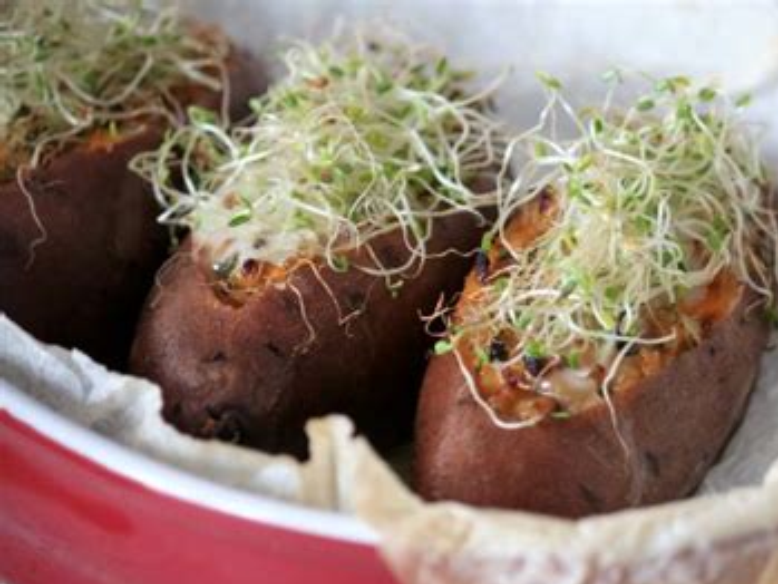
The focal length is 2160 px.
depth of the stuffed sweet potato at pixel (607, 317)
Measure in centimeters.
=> 48.4 cm
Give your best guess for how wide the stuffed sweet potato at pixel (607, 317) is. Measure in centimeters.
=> 6.8 cm
